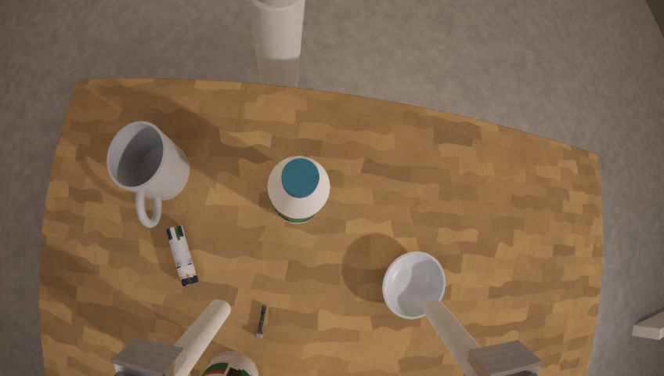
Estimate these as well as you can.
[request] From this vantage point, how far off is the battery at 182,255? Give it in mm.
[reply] 319mm.
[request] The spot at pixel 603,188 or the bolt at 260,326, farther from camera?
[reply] The spot at pixel 603,188.
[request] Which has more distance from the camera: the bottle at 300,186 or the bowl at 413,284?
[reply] The bowl.
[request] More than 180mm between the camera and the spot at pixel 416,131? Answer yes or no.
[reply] Yes.
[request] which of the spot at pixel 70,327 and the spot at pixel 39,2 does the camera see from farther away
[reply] The spot at pixel 39,2.
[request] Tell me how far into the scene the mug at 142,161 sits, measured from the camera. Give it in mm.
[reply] 345mm.
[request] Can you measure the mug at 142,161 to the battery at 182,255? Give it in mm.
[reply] 136mm.
